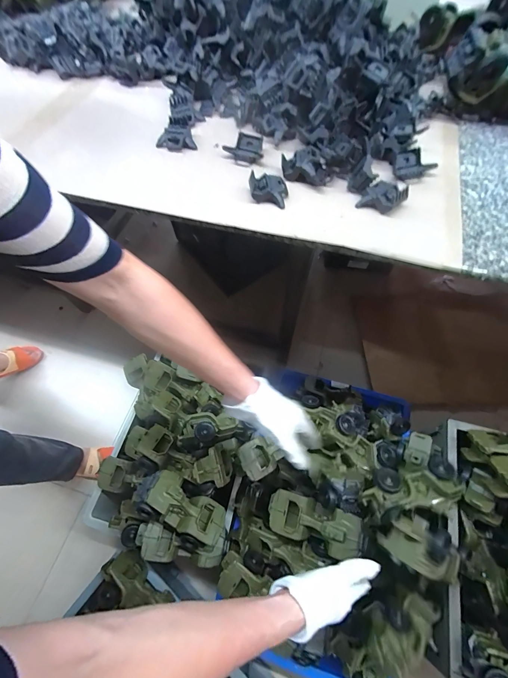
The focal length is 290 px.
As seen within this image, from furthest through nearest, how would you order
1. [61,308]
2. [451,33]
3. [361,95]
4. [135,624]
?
1. [61,308]
2. [451,33]
3. [361,95]
4. [135,624]

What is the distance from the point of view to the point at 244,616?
0.30 meters

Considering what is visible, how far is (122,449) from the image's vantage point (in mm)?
752

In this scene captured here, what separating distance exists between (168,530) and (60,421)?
2.007ft

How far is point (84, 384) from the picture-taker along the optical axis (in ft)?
3.47

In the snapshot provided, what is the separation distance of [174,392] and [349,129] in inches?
25.99

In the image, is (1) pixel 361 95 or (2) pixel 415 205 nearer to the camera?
(2) pixel 415 205

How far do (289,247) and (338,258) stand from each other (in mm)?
605

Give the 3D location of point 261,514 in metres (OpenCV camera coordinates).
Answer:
(0.017, 0.398, 0.663)

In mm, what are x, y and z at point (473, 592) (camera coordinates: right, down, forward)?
(390, 449, 517)

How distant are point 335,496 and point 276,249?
547 mm

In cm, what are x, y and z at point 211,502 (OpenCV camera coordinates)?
(-9.1, 35.3, 62.8)

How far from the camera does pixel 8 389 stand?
1020 millimetres

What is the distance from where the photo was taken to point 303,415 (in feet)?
1.41

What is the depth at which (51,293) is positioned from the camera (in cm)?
118.3

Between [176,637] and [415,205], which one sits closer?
[176,637]

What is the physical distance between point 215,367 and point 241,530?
0.52 m

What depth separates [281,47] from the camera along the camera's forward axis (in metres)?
0.48

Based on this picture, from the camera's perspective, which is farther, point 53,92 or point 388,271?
point 388,271

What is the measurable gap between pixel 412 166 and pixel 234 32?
0.40 meters

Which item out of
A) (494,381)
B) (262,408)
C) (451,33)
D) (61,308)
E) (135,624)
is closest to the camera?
(135,624)

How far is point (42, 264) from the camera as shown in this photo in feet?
0.81

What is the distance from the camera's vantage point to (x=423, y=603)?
50.7 centimetres
